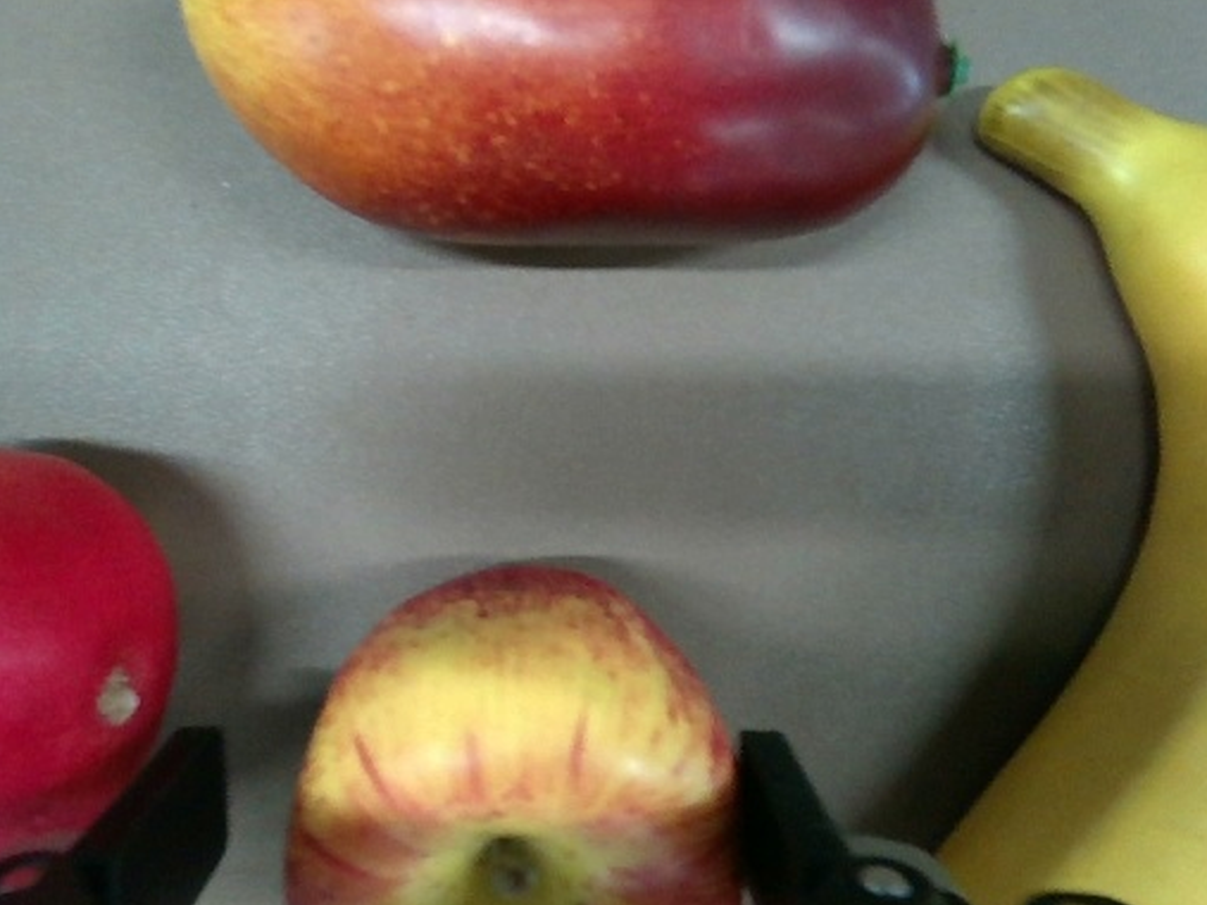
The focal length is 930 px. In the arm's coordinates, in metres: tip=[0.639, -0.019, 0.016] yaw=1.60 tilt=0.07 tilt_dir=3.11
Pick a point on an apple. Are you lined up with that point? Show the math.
Apple: at (510, 810)
Where the gripper would land: (480, 787)
Error right in the picture ~ 0.007 m
Error up in the picture ~ 0.014 m (measured in the arm's xy plane; from this camera angle, the point appears below the landing spot)
Picture right, in the arm's axes = (cos(yaw), sin(yaw)) = (cos(1.60), sin(1.60)) = (-0.029, 1.000)
Picture up, in the arm's axes = (-sin(yaw), cos(yaw)) = (-1.000, -0.029)
Move = error right * picture right + error up * picture up = 0.007 * (-0.029, 1.000) + 0.014 * (-1.000, -0.029) = (-0.014, 0.007) m
Target = tip + move = (0.639, -0.019) + (-0.014, 0.007) = (0.625, -0.012) m
Distance to move = sqrt((-0.014)**2 + 0.007**2) = 0.016 m
Lined up (within 0.02 m)? 0.016 < 0.02, so yes
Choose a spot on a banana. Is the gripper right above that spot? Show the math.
Banana: at (1174, 575)
Where the gripper would land: (480, 787)
Error right in the picture ~ 0.126 m
Error up in the picture ~ 0.035 m
Picture right, in the arm's axes = (cos(yaw), sin(yaw)) = (cos(1.60), sin(1.60)) = (-0.029, 1.000)
Picture up, in the arm's axes = (-sin(yaw), cos(yaw)) = (-1.000, -0.029)
Move = error right * picture right + error up * picture up = 0.126 * (-0.029, 1.000) + 0.035 * (-1.000, -0.029) = (-0.039, 0.125) m
Target = tip + move = (0.639, -0.019) + (-0.039, 0.125) = (0.600, 0.106) m
Distance to move = sqrt((-0.039)**2 + 0.125**2) = 0.131 m
Lined up (within 0.02 m)? 0.131 >= 0.02, so no
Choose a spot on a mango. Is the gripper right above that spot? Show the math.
Mango: at (565, 36)
Where the gripper would land: (480, 787)
Error right in the picture ~ 0.016 m
Error up in the picture ~ 0.117 m
Picture right, in the arm's axes = (cos(yaw), sin(yaw)) = (cos(1.60), sin(1.60)) = (-0.029, 1.000)
Picture up, in the arm's axes = (-sin(yaw), cos(yaw)) = (-1.000, -0.029)
Move = error right * picture right + error up * picture up = 0.016 * (-0.029, 1.000) + 0.117 * (-1.000, -0.029) = (-0.117, 0.013) m
Target = tip + move = (0.639, -0.019) + (-0.117, 0.013) = (0.522, -0.006) m
Distance to move = sqrt((-0.117)**2 + 0.013**2) = 0.118 m
Lined up (within 0.02 m)? 0.118 >= 0.02, so no
